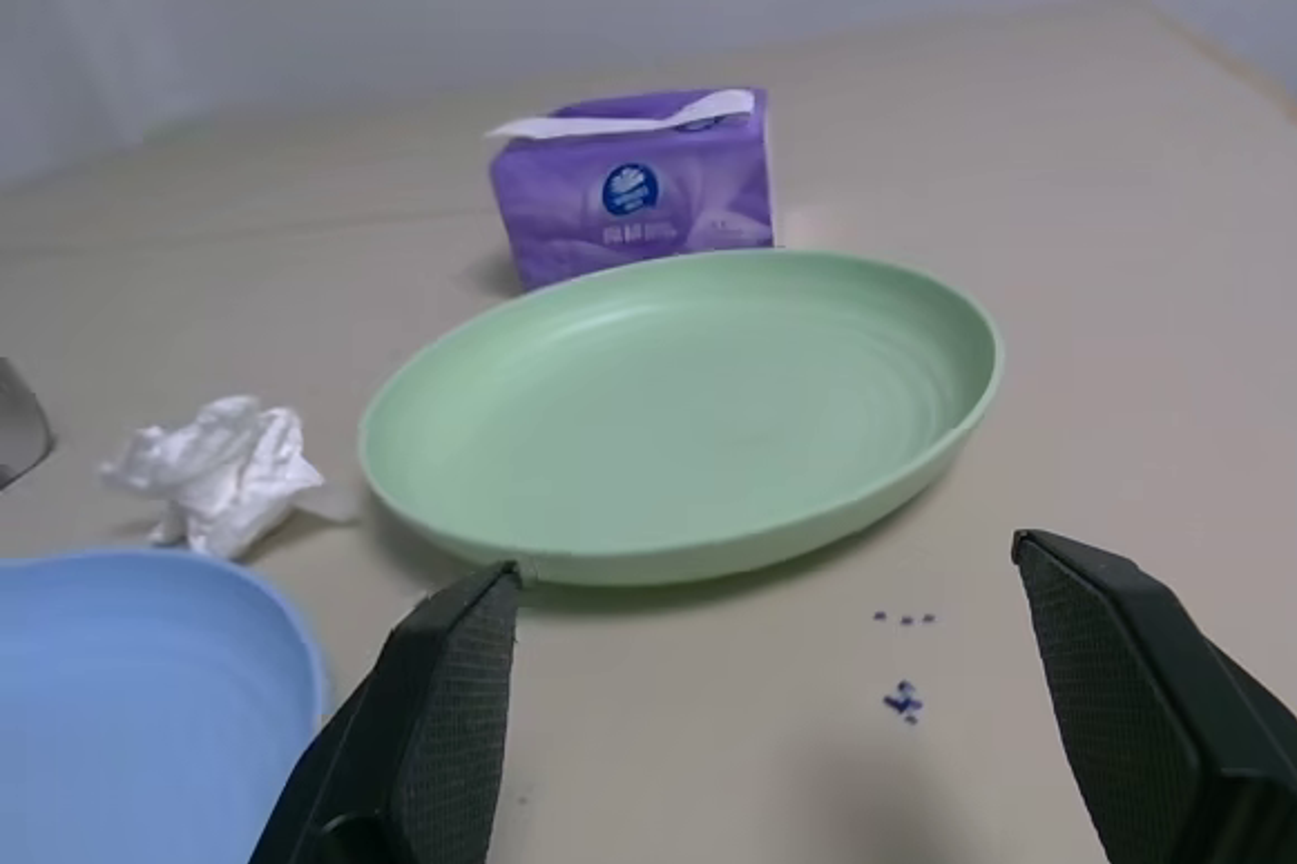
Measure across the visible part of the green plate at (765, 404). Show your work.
True span ~ 18.1 cm
Edge pixels: (366, 471), (1000, 365)
Apparent span = sqrt((1000 - 366)**2 + (471 - 365)**2) = 643 px
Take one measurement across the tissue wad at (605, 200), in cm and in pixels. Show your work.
True span ~ 12.0 cm
Edge pixels: (505, 221), (767, 167)
Apparent span = sqrt((767 - 505)**2 + (221 - 167)**2) = 268 px
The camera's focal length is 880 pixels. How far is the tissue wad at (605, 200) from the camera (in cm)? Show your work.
Depth = focal length * true span / apparent span = 880 * 12.0 / 268 = 39.4 cm
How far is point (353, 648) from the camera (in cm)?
22.5
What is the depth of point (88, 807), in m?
0.190
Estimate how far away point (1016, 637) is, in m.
0.195
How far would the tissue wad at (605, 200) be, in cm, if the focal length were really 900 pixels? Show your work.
Depth = focal length * true span / apparent span = 900 * 12.0 / 268 = 40.3 cm
